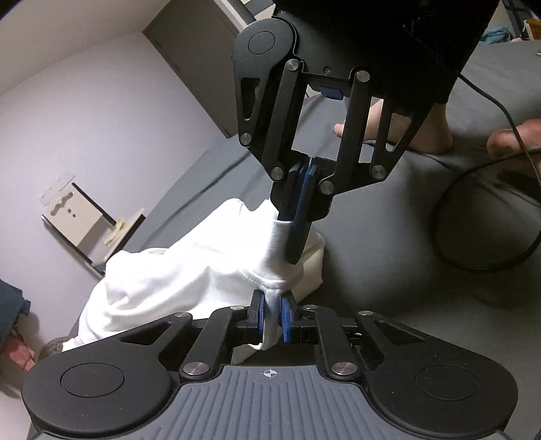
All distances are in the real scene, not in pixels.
What distance separates point (275, 259) from point (322, 330)? Answer: 6.0 centimetres
So which is further, point (322, 330) or point (373, 304)? Answer: Point (373, 304)
depth from camera for point (275, 259) Answer: 14.4 centimetres
